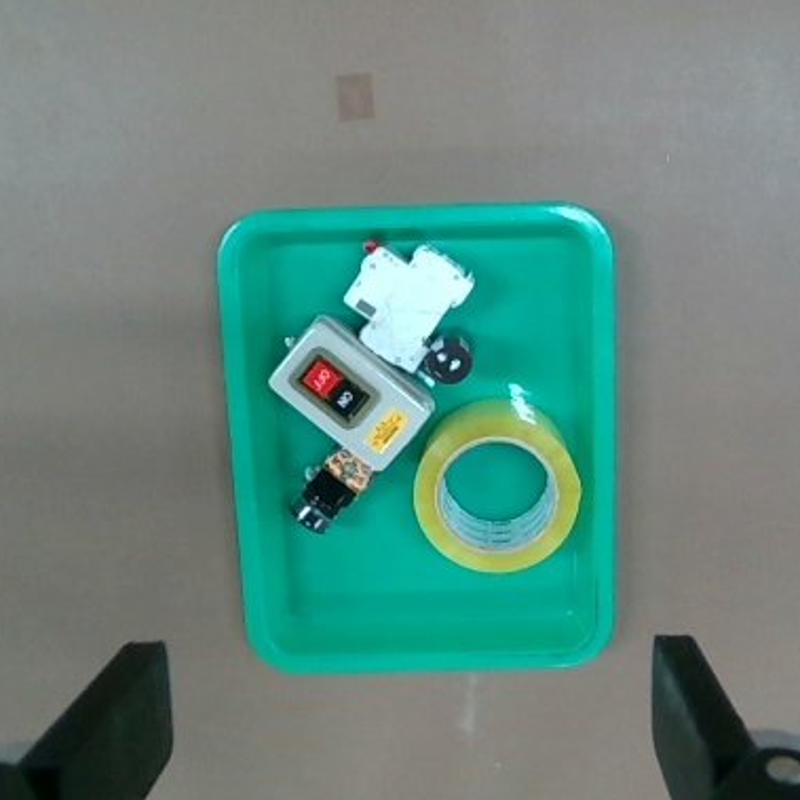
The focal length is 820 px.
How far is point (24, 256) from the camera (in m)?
0.569
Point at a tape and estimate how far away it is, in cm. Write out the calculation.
Position in the image: (486, 545)
Edges: (460, 411), (529, 567)
Span in pixels = sqrt((529 - 460)^2 + (567 - 411)^2) = 171 px
Actual span ≈ 11.6 cm
Depth = focal length * actual span / span in pixels = 820 * 11.6 / 171 = 55.6 cm
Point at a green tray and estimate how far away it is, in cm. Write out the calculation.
Position in the image: (355, 598)
Edges: (414, 208), (424, 668)
Span in pixels = sqrt((424 - 414)^2 + (668 - 208)^2) = 460 px
Actual span ≈ 33.0 cm
Depth = focal length * actual span / span in pixels = 820 * 33.0 / 460 = 58.8 cm
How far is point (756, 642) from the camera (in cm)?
61.5
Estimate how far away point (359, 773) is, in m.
0.638
